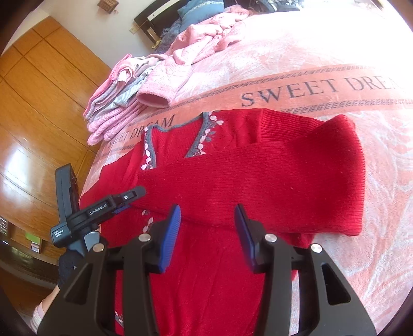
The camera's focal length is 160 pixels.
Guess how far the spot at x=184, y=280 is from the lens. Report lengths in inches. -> 6.6 in
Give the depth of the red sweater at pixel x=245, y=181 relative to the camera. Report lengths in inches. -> 7.3 in
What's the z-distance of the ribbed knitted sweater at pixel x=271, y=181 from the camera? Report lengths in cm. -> 16.6 cm
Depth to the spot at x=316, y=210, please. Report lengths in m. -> 0.122 m
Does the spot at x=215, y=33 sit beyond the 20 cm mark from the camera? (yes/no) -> yes
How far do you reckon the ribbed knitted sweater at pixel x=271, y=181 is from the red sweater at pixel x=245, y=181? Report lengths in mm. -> 32 mm
